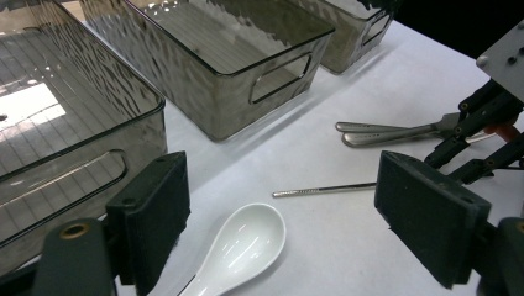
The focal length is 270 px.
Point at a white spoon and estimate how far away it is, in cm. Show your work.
Location: (247, 243)
Edge pixels: (213, 243), (260, 272)
Size in the image = √((260 − 213)² + (272 − 243)²) = 55 px
Actual size ≈ 3.7 cm
Distance from the camera = focal length × actual size ÷ size in the image = 270 × 3.7 ÷ 55 = 18.2 cm
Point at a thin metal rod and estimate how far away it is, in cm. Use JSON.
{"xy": [361, 186], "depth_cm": 24.5}
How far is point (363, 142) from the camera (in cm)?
27.7
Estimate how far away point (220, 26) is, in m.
0.377
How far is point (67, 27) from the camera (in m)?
0.224
